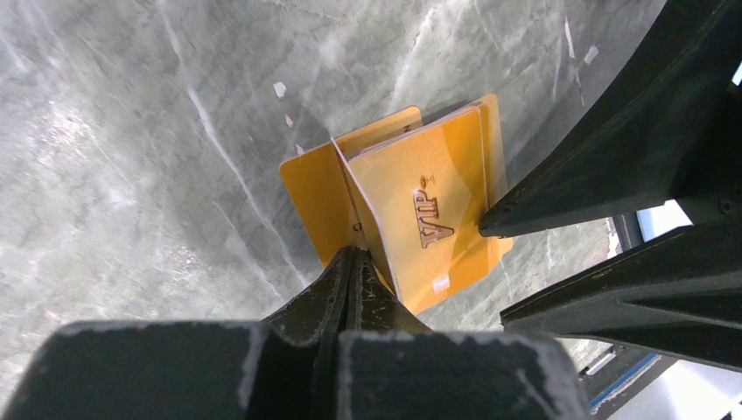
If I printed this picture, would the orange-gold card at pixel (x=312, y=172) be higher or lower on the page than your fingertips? In the picture, the orange-gold card at pixel (x=312, y=172) appears higher than the fingertips.
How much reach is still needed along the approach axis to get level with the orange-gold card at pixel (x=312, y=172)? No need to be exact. 0.01 metres in the pointing direction.
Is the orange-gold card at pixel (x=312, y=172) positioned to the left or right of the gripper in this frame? The answer is left.
